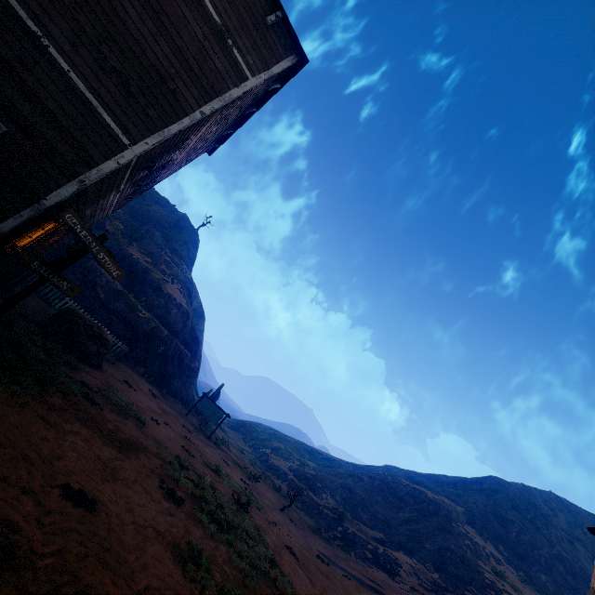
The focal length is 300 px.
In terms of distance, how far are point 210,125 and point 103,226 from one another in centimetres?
2442

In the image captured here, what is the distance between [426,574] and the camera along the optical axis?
23000 millimetres

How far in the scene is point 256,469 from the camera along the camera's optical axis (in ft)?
101

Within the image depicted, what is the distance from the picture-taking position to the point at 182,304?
31.5 meters

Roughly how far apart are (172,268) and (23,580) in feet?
125

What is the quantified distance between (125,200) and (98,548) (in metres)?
11.6

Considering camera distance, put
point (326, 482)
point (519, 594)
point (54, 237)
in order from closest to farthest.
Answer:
point (54, 237) → point (519, 594) → point (326, 482)

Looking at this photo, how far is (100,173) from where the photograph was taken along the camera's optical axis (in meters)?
6.36

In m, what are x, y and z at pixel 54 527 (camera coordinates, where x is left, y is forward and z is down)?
(3.14, 3.85, 2.97)

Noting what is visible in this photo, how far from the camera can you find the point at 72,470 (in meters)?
5.18

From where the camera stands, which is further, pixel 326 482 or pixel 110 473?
pixel 326 482

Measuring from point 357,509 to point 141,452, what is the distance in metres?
33.8

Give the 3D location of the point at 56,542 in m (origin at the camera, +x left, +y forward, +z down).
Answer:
(2.94, 3.62, 2.98)

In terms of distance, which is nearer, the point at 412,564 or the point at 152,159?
the point at 152,159

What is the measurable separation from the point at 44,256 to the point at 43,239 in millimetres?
4026

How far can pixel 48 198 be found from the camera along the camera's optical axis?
5.88 meters

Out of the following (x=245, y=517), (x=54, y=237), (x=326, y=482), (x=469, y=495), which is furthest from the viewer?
(x=469, y=495)

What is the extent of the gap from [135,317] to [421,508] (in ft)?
116

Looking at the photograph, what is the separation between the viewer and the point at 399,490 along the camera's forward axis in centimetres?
3578

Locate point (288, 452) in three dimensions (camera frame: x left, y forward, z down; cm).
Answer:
(148, 4969, 2585)

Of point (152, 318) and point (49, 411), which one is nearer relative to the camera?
point (49, 411)

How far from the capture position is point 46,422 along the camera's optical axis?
571 centimetres

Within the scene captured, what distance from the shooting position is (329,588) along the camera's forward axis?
38.5ft
